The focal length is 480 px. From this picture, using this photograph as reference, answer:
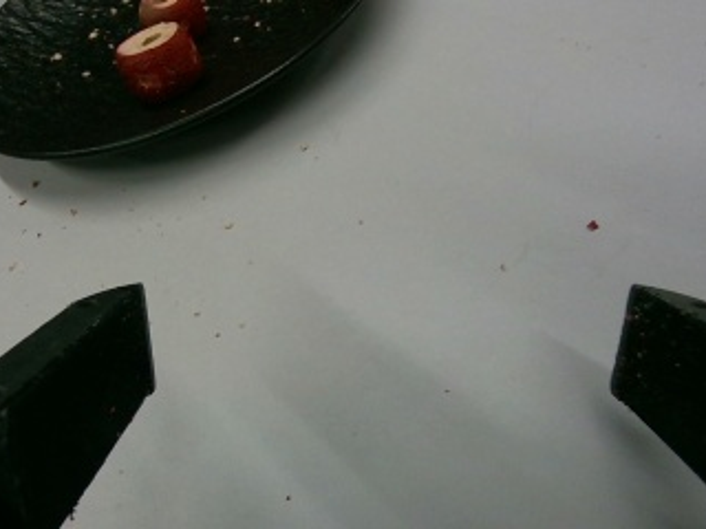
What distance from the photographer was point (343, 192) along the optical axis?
156 mm

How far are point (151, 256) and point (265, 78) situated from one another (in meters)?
0.071

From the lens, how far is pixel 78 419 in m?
0.067

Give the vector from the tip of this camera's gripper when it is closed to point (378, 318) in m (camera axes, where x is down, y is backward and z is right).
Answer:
(0.008, -0.016, 0.002)

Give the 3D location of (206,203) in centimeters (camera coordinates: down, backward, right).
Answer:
(-2.1, -16.7, -5.2)

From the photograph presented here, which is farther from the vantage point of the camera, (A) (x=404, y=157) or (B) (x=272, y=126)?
(B) (x=272, y=126)

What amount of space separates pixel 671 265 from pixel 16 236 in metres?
0.217

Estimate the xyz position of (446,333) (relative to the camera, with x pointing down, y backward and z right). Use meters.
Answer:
(0.018, -0.123, 0.024)

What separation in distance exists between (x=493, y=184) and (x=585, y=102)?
43mm

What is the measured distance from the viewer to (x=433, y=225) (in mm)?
141

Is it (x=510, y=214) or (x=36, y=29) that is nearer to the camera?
(x=510, y=214)

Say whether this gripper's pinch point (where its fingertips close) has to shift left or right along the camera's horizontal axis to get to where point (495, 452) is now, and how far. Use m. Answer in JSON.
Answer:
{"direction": "right", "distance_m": 0.026}

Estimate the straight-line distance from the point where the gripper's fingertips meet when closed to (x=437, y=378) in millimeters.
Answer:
27

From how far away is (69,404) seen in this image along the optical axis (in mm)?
65

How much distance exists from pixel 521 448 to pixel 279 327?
0.223 feet

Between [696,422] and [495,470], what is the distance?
1.69 inches

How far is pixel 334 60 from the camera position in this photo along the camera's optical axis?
0.196 meters

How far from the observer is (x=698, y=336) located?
0.231 ft

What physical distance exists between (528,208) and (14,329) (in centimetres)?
16.7

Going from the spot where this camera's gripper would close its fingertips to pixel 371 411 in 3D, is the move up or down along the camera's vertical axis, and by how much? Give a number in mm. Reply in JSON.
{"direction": "down", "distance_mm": 29}

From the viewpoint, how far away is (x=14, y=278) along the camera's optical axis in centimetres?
16.8

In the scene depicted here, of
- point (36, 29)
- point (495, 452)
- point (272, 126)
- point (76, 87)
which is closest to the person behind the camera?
point (495, 452)

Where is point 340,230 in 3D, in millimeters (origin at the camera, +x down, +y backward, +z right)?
(-11, -148, -4)

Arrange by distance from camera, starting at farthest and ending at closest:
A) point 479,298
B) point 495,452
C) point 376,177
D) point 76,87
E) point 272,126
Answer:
point 76,87, point 272,126, point 376,177, point 479,298, point 495,452

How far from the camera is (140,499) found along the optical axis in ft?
0.379

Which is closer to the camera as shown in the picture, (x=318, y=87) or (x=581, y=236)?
(x=581, y=236)

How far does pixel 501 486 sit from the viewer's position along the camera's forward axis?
101 millimetres
